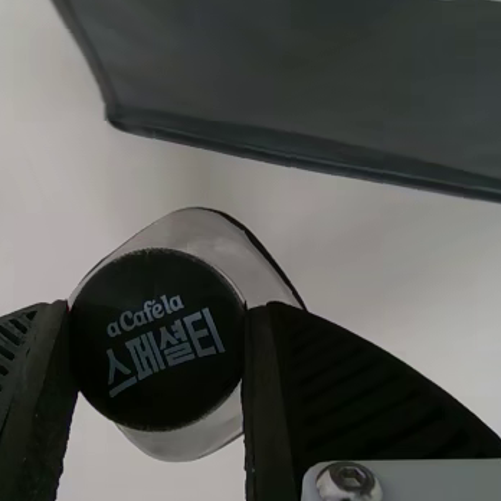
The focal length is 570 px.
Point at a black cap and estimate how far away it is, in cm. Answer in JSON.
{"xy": [156, 317], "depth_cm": 11.4}
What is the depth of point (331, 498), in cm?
6.2
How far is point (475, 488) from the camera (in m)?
0.063
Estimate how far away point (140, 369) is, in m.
0.114
